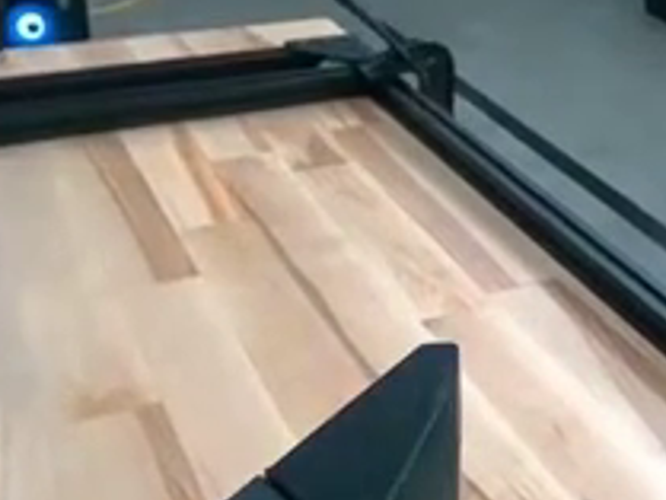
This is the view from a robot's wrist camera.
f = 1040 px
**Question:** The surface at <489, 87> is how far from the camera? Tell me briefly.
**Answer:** Roughly 3.14 m.

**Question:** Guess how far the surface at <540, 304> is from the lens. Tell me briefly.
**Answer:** Maybe 0.54 m.

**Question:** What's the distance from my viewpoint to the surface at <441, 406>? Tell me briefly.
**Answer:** I'd estimate 0.09 m.

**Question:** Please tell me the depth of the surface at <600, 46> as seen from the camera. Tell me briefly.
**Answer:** Close to 3.46 m.

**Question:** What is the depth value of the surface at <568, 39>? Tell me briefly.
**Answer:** About 3.52 m.

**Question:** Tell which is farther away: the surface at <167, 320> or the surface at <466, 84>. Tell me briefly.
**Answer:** The surface at <466, 84> sits farther back.

